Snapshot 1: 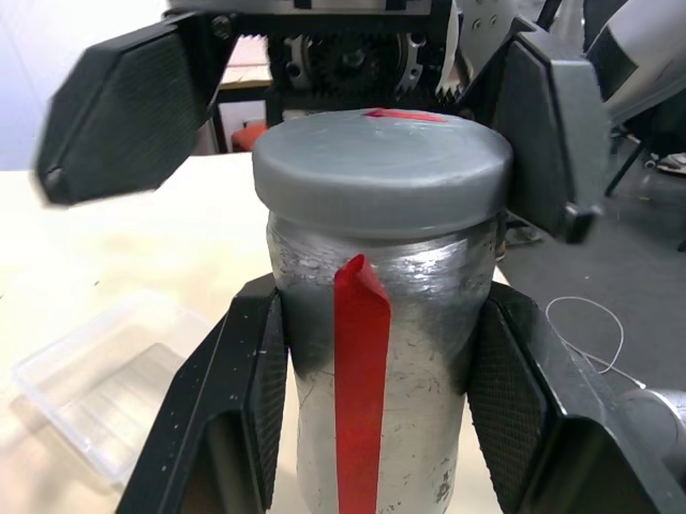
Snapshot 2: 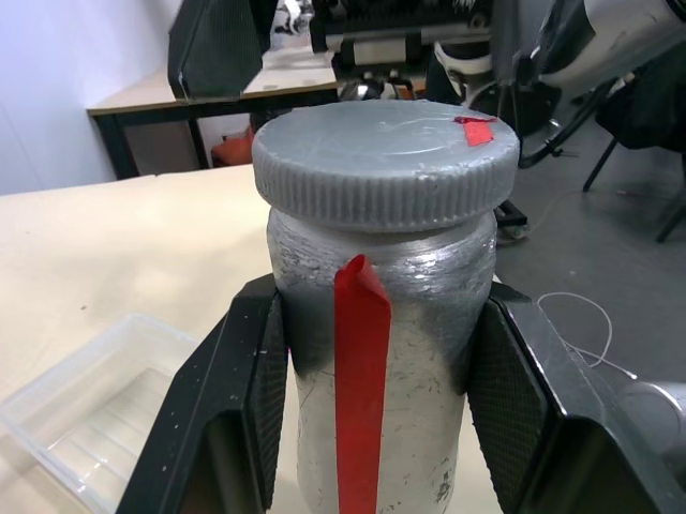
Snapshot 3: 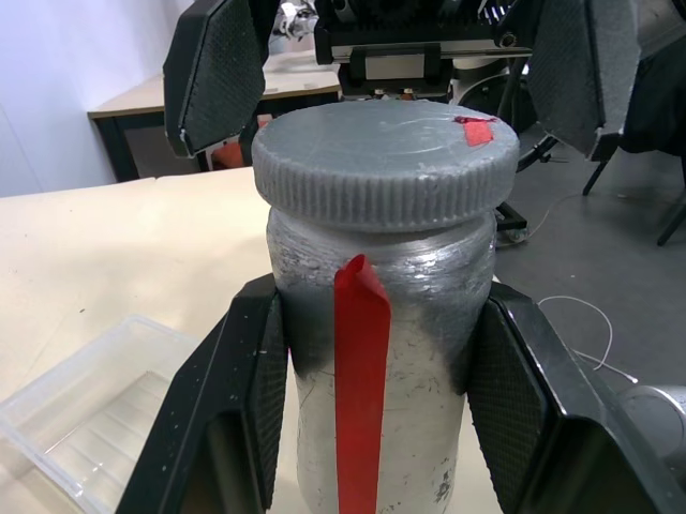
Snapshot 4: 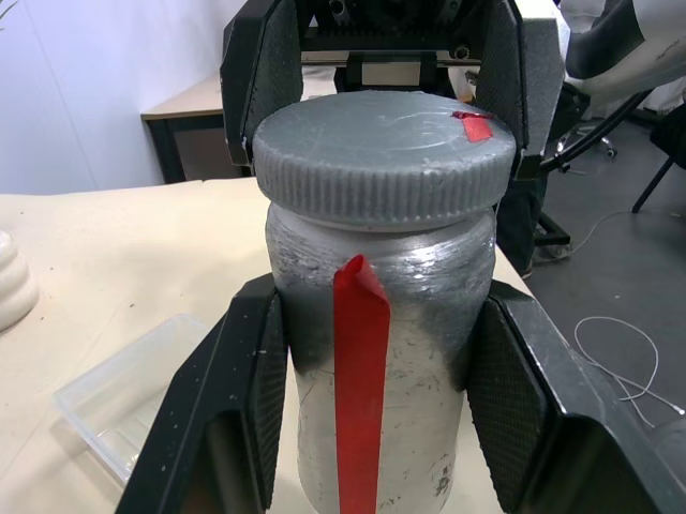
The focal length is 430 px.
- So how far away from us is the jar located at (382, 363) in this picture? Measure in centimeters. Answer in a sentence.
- I'd estimate 7.5 cm.
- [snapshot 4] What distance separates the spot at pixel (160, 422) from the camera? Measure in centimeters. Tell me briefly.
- About 6.2 cm from the camera.
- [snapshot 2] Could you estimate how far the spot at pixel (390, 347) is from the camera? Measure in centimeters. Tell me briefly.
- 7.2 cm from the camera.
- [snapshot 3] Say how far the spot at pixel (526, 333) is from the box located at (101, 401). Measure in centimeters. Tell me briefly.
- Around 31.3 cm.
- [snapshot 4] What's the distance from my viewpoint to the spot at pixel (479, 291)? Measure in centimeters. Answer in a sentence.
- I'd say 7.6 cm.
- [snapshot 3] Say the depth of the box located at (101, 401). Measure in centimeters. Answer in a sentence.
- That's 29.3 cm.
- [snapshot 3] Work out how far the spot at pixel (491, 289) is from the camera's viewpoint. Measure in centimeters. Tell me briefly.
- 8.1 cm.
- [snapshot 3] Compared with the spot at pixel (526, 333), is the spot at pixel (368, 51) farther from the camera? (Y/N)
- Y.
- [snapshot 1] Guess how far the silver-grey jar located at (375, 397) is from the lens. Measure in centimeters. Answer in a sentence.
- It's 7.8 cm away.
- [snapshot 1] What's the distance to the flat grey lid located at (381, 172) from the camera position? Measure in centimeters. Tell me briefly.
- 6.4 cm or so.
